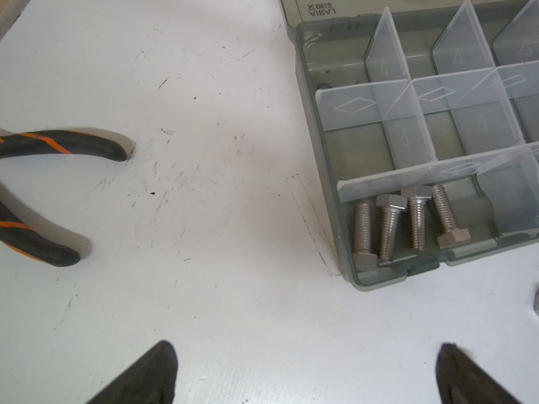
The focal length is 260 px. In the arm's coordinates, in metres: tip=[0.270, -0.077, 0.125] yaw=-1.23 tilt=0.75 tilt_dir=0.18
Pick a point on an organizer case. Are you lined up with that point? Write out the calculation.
Organizer case: pixel (379, 278)
Going straight down, the gripper lands at: (285, 319)
Gap right in the image ≈ 0.057 m
Gap up in the image ≈ 0.027 m
Image right, in the arm's axes = (cos(yaw), sin(yaw)) = (cos(-1.23), sin(-1.23)) = (0.334, -0.942)
Image up, in the arm's axes = (-sin(yaw), cos(yaw)) = (0.942, 0.334)
Move = gap right · image right + gap up · image up = 0.057 · (0.334, -0.942) + 0.027 · (0.942, 0.334) = (0.044, -0.045) m
Target = tip + move = (0.270, -0.077) + (0.044, -0.045) = (0.314, -0.122) m
Length of the move = √(0.044² + (-0.045)²) = 0.063 m
Lined up (within 0.02 m)? 0.063 ≥ 0.02, so no
